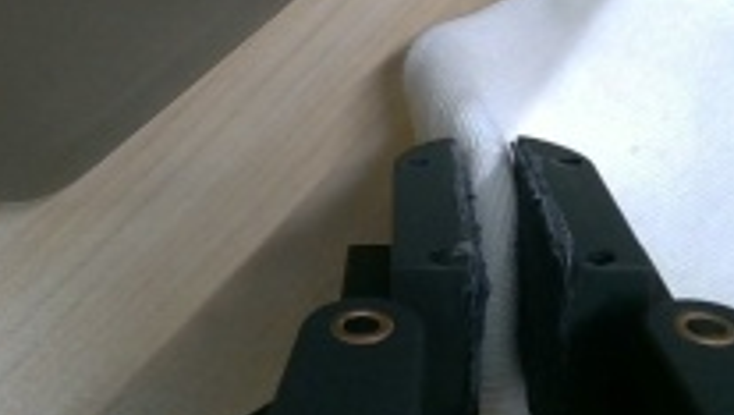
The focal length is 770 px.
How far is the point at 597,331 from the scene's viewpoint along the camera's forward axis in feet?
0.246

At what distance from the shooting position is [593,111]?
0.360 feet

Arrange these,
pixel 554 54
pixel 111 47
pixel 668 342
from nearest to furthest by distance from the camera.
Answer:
pixel 668 342
pixel 111 47
pixel 554 54

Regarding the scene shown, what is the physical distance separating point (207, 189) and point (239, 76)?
0.066ft

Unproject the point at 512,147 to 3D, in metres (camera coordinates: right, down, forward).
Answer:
(0.019, -0.008, 0.099)

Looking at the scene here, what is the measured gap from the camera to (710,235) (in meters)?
0.103

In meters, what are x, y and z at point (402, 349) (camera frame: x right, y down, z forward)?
(0.003, 0.012, 0.068)

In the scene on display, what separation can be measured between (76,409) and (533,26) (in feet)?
0.280

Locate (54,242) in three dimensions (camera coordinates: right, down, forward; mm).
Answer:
(-44, 5, 113)

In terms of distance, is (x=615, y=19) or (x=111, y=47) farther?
(x=615, y=19)

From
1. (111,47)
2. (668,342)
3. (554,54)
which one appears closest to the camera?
(668,342)

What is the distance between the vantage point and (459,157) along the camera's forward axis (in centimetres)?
9.6

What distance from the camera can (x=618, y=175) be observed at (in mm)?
106

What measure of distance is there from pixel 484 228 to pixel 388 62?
4.7 centimetres

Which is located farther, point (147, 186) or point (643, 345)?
point (147, 186)

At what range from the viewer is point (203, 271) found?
0.376 ft

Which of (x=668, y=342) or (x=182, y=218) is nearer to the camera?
(x=668, y=342)

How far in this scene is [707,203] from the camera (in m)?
0.106

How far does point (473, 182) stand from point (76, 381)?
2.34 inches

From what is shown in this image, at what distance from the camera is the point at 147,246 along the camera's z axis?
0.115 metres

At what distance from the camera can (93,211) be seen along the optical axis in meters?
0.115

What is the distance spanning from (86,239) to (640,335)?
0.079m
